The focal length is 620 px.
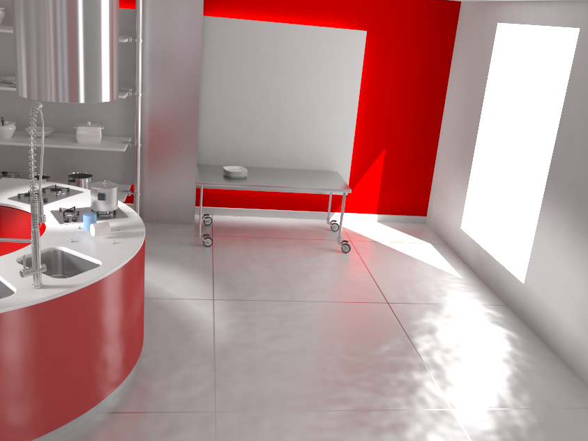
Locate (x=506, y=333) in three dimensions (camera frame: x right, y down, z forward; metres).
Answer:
(1.73, 0.92, 5.02)

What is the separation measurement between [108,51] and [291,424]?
2597 mm

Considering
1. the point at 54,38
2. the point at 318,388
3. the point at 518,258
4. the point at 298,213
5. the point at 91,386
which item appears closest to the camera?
the point at 91,386

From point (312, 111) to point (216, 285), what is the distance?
2315mm

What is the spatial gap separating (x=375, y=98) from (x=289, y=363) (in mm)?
3719

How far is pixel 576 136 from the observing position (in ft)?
15.0

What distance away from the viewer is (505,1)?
5763 millimetres

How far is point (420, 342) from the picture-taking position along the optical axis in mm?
4765

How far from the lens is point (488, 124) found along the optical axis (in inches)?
245

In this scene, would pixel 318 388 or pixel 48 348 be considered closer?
pixel 48 348

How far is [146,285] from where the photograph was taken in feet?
17.4

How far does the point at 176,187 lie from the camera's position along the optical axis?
667 cm

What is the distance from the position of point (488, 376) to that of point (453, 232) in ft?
8.49

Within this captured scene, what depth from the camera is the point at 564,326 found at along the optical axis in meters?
4.65

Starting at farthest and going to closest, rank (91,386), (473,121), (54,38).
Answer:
(473,121), (54,38), (91,386)

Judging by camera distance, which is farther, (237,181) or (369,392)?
(237,181)

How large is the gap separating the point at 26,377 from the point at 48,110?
390 cm

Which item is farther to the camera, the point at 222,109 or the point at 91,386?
the point at 222,109

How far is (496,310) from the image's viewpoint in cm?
541

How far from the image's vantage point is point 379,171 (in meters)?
7.30

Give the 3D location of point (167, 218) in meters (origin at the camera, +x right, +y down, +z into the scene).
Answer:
(-1.38, -0.03, 6.77)

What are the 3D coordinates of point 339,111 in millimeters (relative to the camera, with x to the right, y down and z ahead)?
(493, -1178, 6695)

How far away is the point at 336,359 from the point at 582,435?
1631mm
